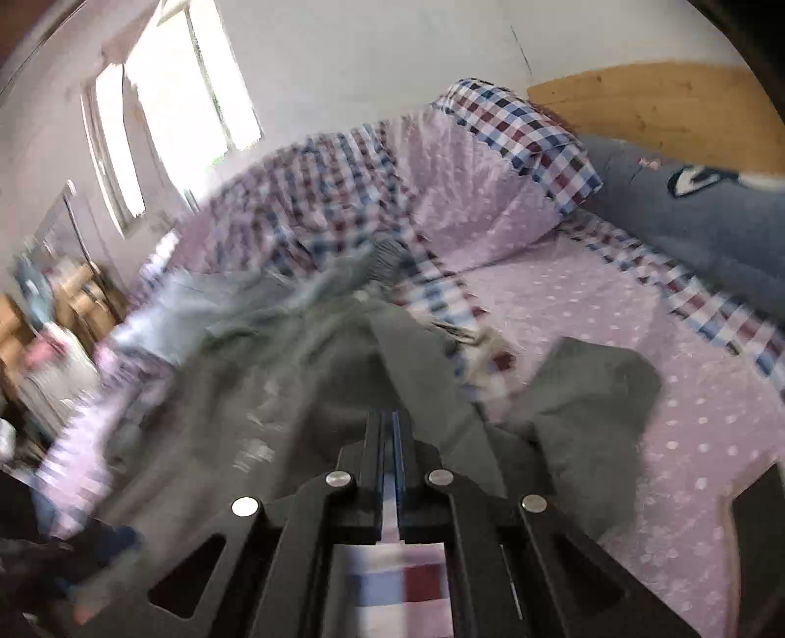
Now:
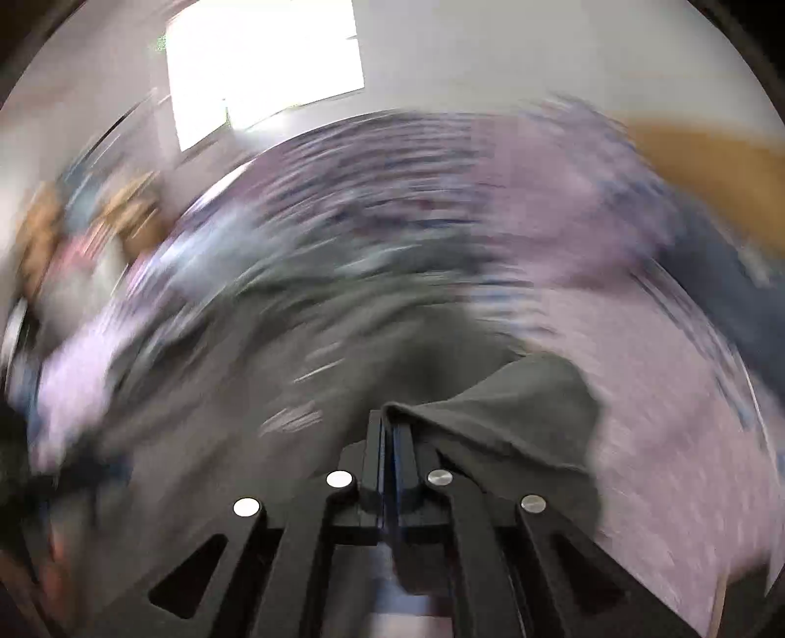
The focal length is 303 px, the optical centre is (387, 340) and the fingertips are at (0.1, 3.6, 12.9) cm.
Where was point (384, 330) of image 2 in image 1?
[329, 347]
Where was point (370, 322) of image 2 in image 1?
[316, 342]
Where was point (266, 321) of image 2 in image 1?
[228, 368]
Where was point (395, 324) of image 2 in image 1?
[338, 339]
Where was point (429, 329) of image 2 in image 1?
[371, 335]
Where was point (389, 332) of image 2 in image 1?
[334, 348]
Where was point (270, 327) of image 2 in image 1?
[232, 372]
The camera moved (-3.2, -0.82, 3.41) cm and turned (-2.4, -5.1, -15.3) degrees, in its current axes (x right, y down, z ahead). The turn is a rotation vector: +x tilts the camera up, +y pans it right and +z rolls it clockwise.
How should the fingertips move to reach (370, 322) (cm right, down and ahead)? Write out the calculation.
Same point in image 1: (316, 342)
Lens distortion: too large to triangulate
Depth ≈ 29.9 cm
Right of the camera = (x - centre x) × depth / focal length = (370 - 387) × 29.9 / 303 = -1.7 cm
Down from the camera = (y - centre y) × depth / focal length = (322 - 340) × 29.9 / 303 = -1.8 cm
From the fingertips = (right, down, depth) - fingertips = (-1.7, -1.8, 29.9) - (0.1, 3.6, 12.9) = (-1.8, -5.4, 17.0) cm
Is that point where the fingertips would close? no
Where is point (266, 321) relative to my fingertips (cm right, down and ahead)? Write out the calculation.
Same point in image 1: (228, 368)
Lens distortion: too large to triangulate
Depth ≈ 33.9 cm
Right of the camera ≈ -14.4 cm
Down from the camera ≈ -2.2 cm
From the fingertips = (right, down, depth) - fingertips = (-14.4, -2.2, 33.9) - (0.1, 3.6, 12.9) = (-14.5, -5.8, 21.0) cm
Is that point where the fingertips would close? no
